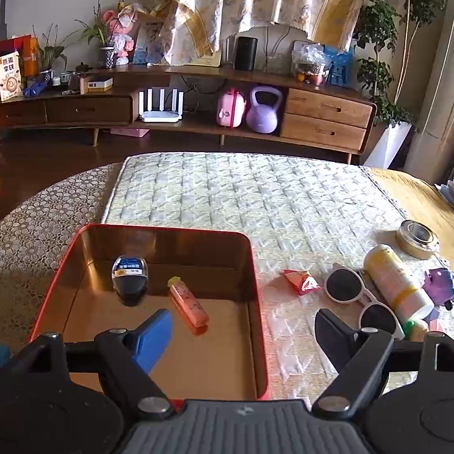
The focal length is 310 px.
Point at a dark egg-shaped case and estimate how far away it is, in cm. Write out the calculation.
Pixel: (129, 275)
Edges: (127, 306), (131, 256)
Apparent size = √((131 - 127)² + (306 - 256)²) = 50 px
Real size ≈ 5.3 cm
Depth = focal length × real size / apparent size = 310 × 5.3 / 50 = 32.9 cm
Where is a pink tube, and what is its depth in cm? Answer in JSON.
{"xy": [188, 302], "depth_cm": 29.1}
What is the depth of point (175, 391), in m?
0.238
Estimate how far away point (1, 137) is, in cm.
159.9
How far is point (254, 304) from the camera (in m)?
0.268
